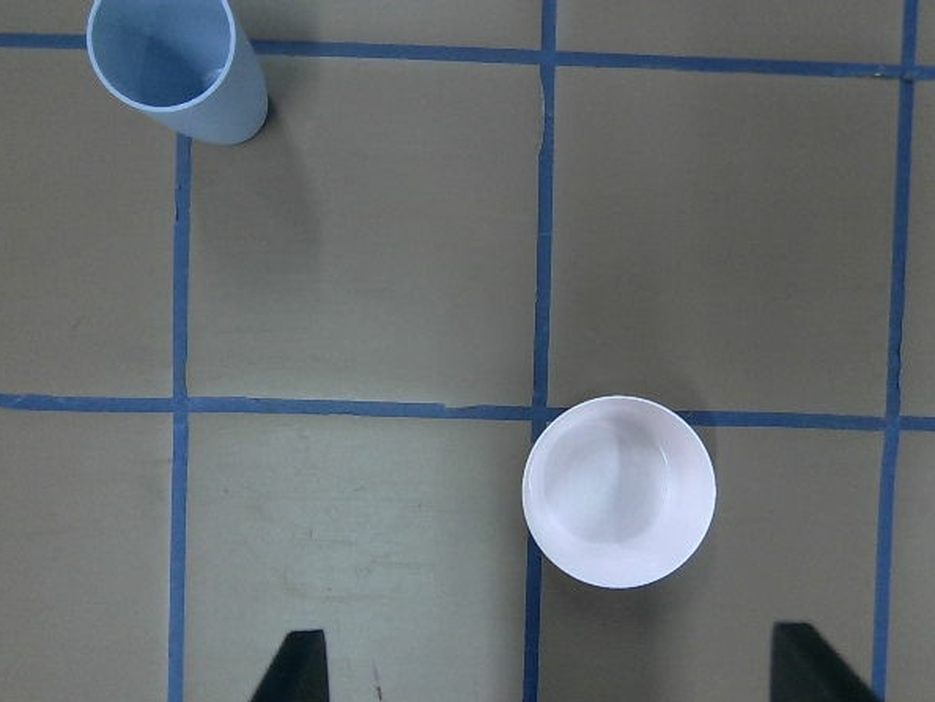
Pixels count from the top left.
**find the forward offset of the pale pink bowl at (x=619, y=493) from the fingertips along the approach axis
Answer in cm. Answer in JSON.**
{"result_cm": 33.1}

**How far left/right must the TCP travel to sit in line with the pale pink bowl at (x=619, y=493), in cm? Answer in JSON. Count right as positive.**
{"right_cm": 7.4}

